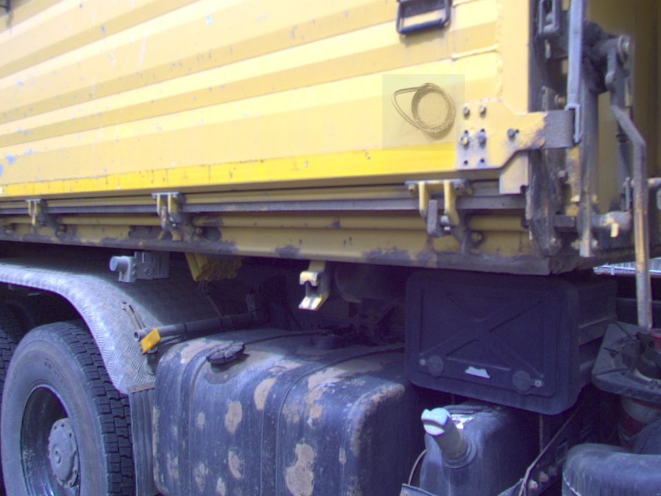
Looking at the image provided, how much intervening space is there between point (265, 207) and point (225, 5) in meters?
0.50

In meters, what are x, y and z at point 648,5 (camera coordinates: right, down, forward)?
(0.65, -0.49, 1.20)

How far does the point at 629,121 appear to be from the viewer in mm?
1243

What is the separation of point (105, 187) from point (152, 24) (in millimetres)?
1002

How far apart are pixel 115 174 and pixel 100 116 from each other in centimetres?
24

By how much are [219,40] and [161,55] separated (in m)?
0.16

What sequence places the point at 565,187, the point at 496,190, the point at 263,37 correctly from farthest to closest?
the point at 263,37 > the point at 496,190 > the point at 565,187

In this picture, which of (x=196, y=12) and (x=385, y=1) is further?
(x=196, y=12)

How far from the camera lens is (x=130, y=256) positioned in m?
2.75

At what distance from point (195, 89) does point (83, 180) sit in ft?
2.52

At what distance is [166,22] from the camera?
1559 millimetres

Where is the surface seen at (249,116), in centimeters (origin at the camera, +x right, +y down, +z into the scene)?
(-25, -40, 187)

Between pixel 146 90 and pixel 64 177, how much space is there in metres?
0.92

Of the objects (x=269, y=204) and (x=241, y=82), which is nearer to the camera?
(x=269, y=204)

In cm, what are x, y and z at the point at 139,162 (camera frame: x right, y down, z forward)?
(-61, -27, 192)

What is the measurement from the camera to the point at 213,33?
1560mm

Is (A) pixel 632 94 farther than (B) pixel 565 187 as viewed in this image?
Yes

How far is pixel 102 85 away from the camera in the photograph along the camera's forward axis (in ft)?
5.71

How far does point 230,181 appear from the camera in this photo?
5.31ft

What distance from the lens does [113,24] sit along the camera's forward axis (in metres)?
1.68

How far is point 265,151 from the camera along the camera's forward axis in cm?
188

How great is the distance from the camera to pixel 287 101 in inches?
71.8

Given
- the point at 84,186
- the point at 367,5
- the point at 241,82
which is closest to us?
the point at 367,5
